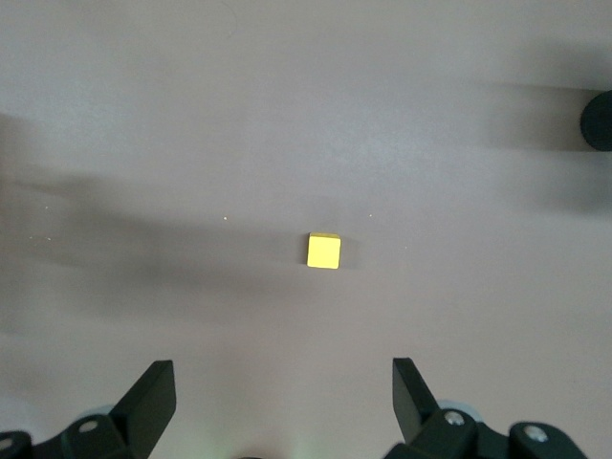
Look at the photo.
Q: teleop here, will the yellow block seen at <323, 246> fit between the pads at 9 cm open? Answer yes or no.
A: Yes.
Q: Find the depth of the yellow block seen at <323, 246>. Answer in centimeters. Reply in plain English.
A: The distance from the camera to the yellow block seen at <323, 246> is 59.0 cm.
